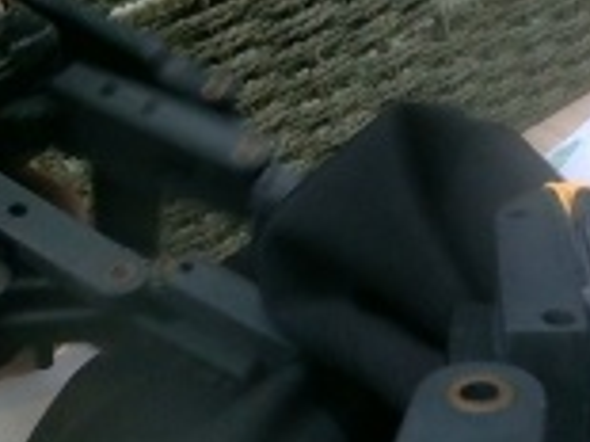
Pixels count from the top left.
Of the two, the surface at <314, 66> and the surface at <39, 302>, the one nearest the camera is the surface at <39, 302>.
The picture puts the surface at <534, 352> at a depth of 0.077 m.
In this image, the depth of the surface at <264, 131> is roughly 0.309 m.
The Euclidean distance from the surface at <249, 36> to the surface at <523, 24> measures 0.118 m.
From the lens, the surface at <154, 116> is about 0.191 m away.
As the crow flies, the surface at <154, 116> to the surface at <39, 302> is 0.048 m.
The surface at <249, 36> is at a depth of 0.290 m.
